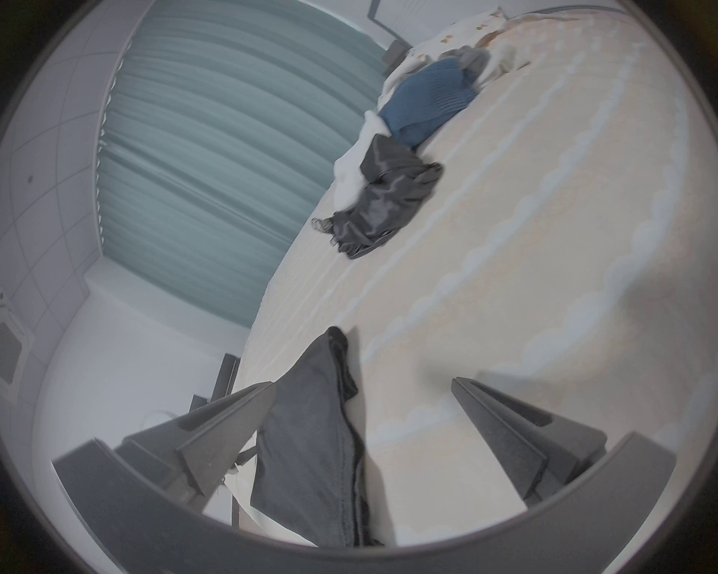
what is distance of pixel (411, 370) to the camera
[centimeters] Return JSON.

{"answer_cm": 13.6}

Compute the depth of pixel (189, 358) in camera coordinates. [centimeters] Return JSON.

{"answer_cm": 200.6}

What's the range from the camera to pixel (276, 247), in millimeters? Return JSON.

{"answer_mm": 1743}

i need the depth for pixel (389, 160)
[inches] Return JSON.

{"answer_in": 8.1}

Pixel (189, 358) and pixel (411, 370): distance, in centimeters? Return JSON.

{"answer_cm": 310.5}

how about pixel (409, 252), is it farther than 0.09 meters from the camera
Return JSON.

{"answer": true}

